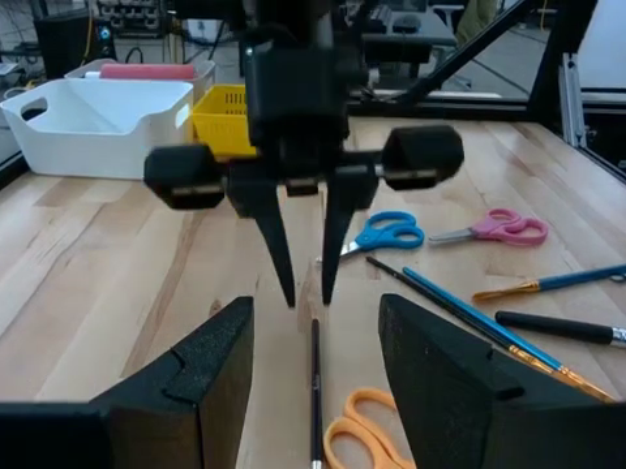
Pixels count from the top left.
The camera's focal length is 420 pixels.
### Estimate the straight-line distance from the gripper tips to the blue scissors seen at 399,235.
31.2 cm

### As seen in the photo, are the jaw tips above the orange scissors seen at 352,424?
yes

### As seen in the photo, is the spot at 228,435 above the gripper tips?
no

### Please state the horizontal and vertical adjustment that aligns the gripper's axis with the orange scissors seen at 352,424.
right 3.0 cm, then down 12.1 cm

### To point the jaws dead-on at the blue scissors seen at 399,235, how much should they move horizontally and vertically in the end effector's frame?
right 10.3 cm, then down 7.9 cm

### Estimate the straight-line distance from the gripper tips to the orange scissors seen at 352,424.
15.2 cm

